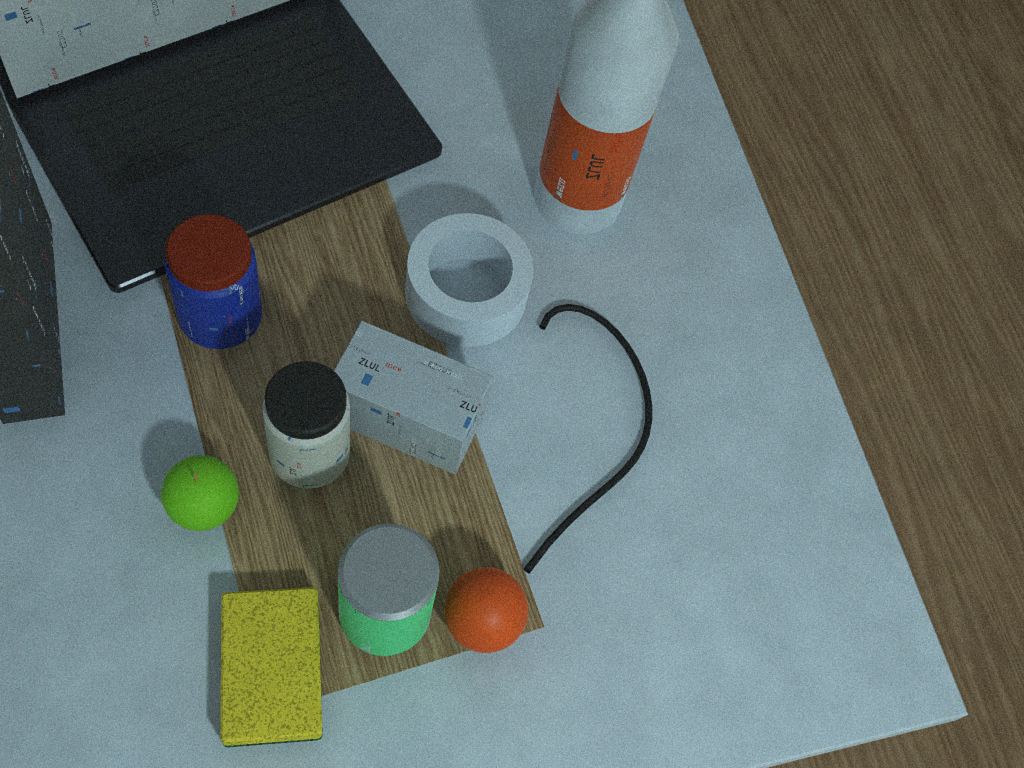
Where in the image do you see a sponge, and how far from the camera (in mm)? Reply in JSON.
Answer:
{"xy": [270, 667], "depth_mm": 920}

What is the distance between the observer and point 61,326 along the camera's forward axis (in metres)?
1.057

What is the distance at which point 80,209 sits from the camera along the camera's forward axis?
1.099 metres

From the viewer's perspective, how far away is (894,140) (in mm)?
2171

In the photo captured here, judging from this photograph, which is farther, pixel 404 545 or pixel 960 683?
pixel 960 683

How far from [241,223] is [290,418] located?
27.4cm

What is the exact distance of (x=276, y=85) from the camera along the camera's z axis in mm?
1188

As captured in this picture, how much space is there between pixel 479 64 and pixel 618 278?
0.935 ft

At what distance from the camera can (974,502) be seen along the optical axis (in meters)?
1.859

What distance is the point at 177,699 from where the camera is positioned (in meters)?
0.927

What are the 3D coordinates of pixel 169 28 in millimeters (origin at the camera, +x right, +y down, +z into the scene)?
(-334, -346, 1172)

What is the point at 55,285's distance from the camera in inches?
42.13

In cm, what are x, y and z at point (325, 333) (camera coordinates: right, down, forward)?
(-16.8, -4.5, 108.3)

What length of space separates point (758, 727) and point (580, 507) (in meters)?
0.229

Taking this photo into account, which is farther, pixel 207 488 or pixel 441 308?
pixel 441 308

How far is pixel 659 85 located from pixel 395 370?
1.057 feet

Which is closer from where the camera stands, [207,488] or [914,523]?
[207,488]

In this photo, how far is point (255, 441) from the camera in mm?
1028
